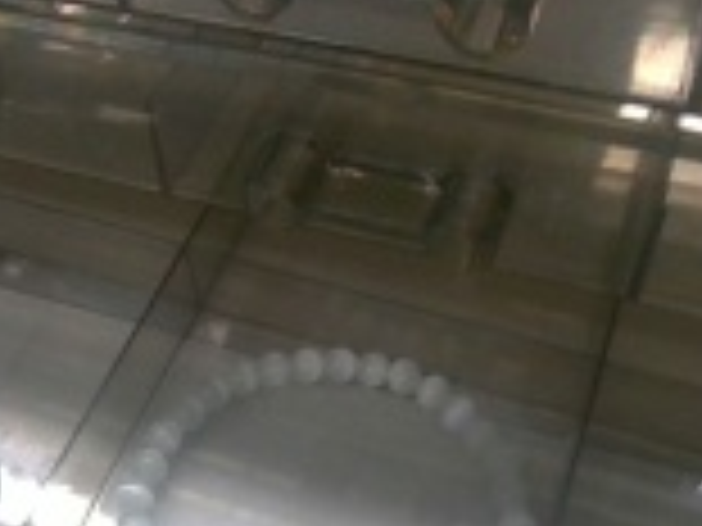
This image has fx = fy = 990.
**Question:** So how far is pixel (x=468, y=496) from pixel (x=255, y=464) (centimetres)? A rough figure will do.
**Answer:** roughly 4 cm

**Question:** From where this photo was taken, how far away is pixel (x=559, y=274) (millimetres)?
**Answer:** Roughly 138 mm.

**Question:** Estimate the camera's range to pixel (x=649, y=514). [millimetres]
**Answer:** Depth: 159 mm.

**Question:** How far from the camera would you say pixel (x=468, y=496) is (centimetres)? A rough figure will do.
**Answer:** 16 cm or so.

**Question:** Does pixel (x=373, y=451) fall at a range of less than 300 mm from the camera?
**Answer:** Yes

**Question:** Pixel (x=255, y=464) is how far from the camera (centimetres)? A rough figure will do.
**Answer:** Depth: 17 cm.

